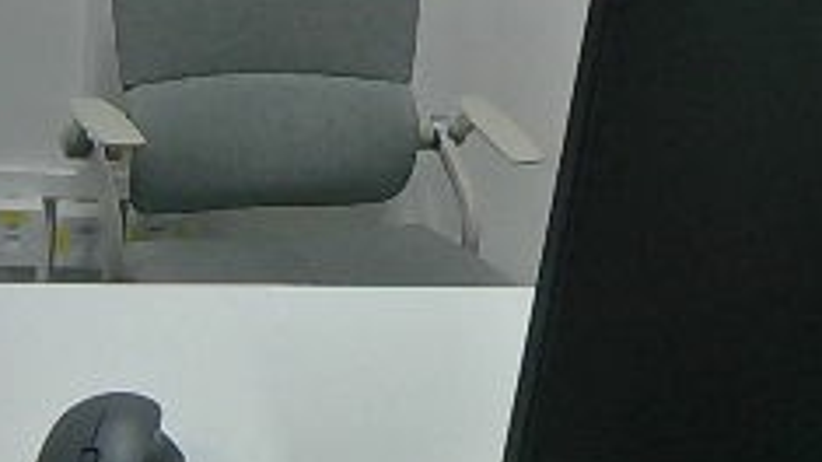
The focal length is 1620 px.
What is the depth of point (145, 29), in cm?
215.4
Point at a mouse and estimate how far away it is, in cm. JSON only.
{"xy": [103, 456], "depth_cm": 85.8}
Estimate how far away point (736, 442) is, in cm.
62.2
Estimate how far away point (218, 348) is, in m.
1.07
